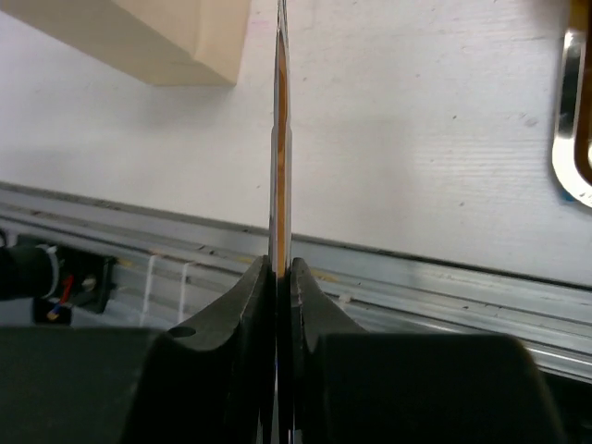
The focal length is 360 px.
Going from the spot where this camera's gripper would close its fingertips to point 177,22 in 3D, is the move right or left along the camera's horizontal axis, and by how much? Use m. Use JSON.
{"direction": "left", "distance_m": 0.083}

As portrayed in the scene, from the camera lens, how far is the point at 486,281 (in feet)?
0.815

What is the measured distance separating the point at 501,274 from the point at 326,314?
0.204 metres

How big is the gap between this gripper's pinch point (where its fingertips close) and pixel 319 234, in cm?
15.6

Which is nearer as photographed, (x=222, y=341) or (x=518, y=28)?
(x=222, y=341)

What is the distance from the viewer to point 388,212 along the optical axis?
0.278m

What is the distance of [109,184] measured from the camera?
0.429 metres

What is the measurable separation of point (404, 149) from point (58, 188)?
1.464 feet

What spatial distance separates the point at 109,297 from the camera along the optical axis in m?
0.425

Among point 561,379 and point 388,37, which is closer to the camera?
point 561,379

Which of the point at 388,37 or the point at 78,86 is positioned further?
the point at 78,86

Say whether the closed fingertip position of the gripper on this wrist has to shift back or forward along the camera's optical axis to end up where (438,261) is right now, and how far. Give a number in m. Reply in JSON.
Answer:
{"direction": "forward", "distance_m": 0.113}

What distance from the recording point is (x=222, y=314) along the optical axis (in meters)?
0.090

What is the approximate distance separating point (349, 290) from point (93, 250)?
0.326 meters

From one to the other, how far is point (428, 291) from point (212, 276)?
7.98 inches

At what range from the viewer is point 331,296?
0.301 meters

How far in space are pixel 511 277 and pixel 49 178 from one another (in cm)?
54.8

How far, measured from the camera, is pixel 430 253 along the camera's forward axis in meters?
0.263

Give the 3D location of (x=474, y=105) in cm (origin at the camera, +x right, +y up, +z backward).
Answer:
(12.6, 8.6, -25.3)

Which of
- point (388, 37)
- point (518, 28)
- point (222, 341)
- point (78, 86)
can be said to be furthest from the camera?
point (78, 86)

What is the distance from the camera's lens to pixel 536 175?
0.235 m

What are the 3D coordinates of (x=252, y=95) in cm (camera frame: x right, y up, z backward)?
(-4.2, 12.4, -34.1)

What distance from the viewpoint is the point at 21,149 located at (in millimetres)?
522

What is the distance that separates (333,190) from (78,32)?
0.807 feet

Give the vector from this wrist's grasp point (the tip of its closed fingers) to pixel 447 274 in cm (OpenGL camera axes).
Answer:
(11.5, -1.7, -11.1)

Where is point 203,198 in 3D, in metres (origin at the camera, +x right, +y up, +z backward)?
(-0.093, 0.029, -0.363)

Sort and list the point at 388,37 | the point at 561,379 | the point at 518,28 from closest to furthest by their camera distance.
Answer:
1. the point at 561,379
2. the point at 518,28
3. the point at 388,37
